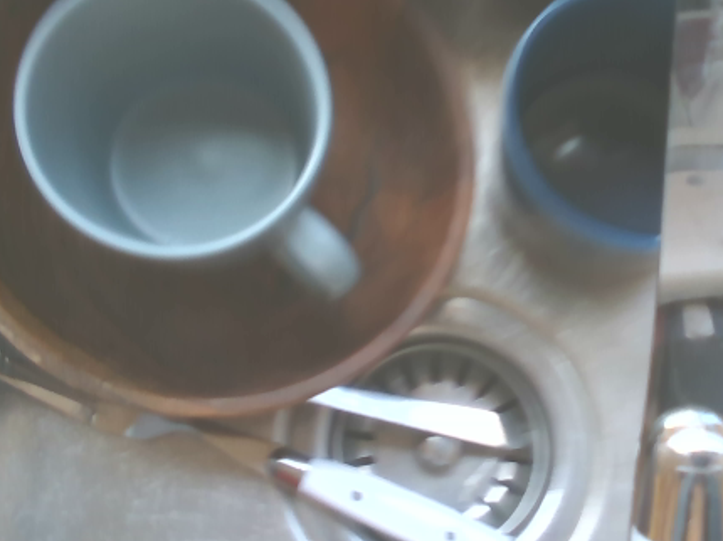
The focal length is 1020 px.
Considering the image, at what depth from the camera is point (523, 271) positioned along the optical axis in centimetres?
37.8

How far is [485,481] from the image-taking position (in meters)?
0.370

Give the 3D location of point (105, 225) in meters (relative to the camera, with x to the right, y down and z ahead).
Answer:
(-0.081, -0.014, 0.328)

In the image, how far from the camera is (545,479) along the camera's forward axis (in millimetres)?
368

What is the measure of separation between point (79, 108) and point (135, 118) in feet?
0.102

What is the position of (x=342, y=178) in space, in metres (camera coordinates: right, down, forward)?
(-0.007, -0.034, 0.377)

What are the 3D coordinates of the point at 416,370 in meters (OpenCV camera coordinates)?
(0.020, 0.037, 0.375)

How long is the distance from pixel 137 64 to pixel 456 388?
0.160 metres

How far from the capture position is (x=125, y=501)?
1.221 feet

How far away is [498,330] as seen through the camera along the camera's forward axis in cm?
37.5

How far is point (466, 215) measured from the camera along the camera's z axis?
33.6 centimetres

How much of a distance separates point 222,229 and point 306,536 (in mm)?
113

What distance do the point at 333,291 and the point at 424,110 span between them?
87mm

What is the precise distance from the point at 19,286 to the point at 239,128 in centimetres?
9.2

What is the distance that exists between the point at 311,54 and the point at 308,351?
0.376 feet

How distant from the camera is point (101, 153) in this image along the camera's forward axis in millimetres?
353

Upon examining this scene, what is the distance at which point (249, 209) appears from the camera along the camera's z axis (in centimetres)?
36.3

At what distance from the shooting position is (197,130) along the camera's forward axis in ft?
1.206
